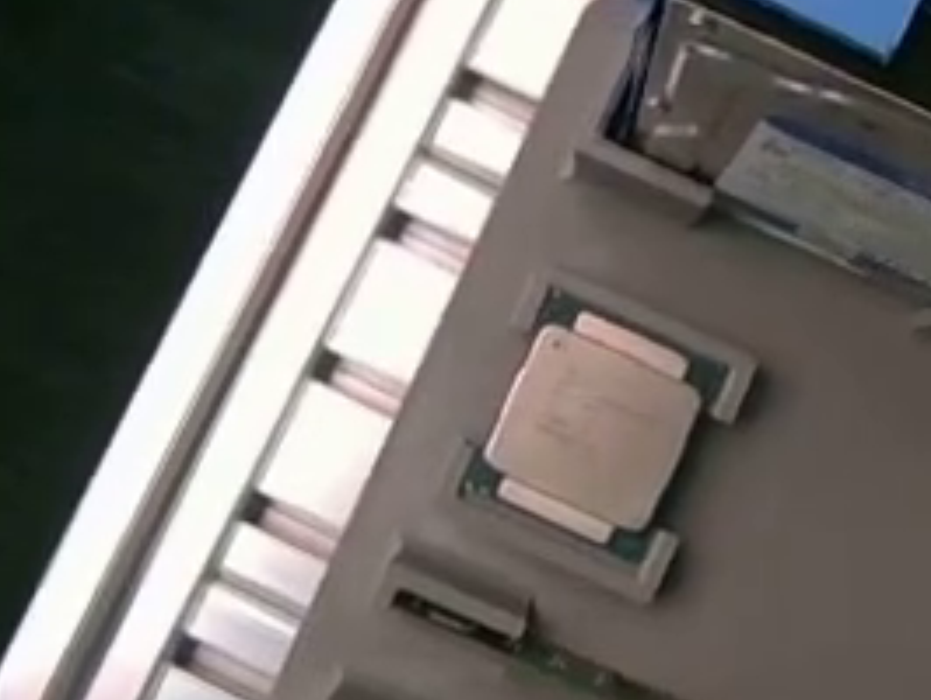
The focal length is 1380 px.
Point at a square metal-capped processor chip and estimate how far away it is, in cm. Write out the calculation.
Position in the image: (596, 428)
Edges: (512, 391), (678, 467)
Span in the image = √((678 - 512)² + (467 - 391)²) = 183 px
True span ≈ 4.3 cm
Depth = focal length · true span / span in the image = 1380 · 4.3 / 183 = 32.4 cm
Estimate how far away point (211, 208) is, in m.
1.20
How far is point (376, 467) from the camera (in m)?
0.34
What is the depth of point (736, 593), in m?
0.34
